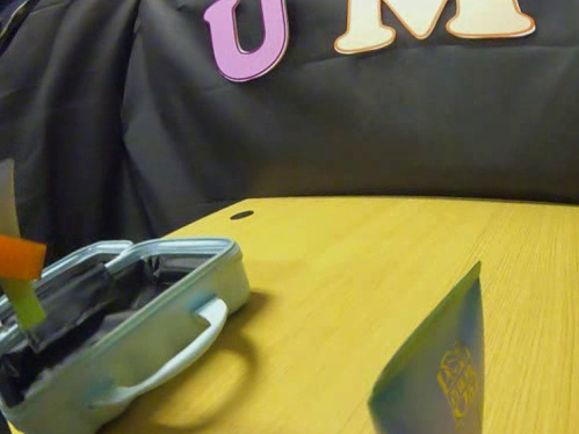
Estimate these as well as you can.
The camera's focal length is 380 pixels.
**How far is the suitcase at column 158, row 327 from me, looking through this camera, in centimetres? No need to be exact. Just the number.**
32

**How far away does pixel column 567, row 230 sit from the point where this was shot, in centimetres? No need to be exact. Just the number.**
42

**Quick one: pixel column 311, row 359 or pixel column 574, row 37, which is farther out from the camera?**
pixel column 574, row 37

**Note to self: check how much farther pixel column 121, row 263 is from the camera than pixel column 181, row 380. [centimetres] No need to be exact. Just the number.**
18

